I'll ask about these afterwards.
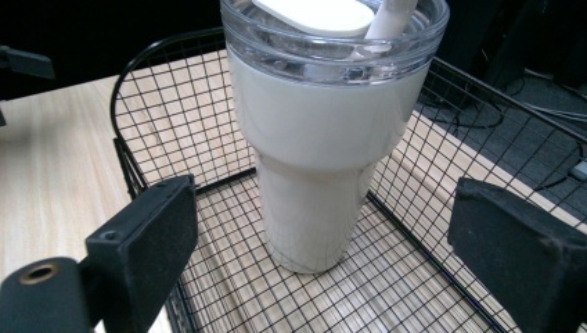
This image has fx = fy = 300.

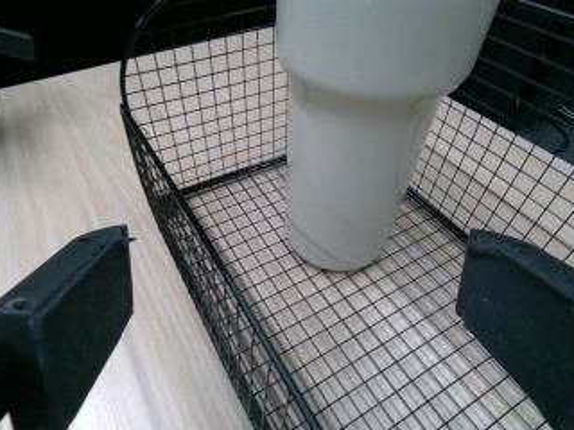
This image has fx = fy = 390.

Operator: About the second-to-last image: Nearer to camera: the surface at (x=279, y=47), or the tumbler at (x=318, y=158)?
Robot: the surface at (x=279, y=47)
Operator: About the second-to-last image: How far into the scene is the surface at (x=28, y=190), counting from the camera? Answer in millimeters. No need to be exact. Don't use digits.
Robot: three hundred fifteen millimetres
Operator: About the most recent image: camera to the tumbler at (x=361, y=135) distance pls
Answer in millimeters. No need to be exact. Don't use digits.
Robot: one hundred ninety-four millimetres
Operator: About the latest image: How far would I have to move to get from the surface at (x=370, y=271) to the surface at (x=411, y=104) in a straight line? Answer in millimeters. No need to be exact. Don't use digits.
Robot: one hundred forty-two millimetres
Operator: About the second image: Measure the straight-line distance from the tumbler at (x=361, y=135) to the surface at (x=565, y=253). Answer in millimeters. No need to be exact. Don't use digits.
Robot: two hundred twenty-one millimetres
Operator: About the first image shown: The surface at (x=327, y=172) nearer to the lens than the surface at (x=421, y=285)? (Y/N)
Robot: Y
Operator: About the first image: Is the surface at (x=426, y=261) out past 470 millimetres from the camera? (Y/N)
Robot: N
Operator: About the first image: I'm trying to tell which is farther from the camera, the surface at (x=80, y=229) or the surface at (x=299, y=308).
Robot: the surface at (x=80, y=229)
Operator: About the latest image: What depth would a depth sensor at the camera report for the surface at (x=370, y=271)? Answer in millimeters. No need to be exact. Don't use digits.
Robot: two hundred ninety millimetres
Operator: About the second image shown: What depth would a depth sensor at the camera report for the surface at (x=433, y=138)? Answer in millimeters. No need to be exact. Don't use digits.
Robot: four hundred nine millimetres
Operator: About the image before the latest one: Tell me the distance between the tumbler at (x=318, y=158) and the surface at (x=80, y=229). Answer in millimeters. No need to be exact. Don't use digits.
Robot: two hundred sixty-nine millimetres
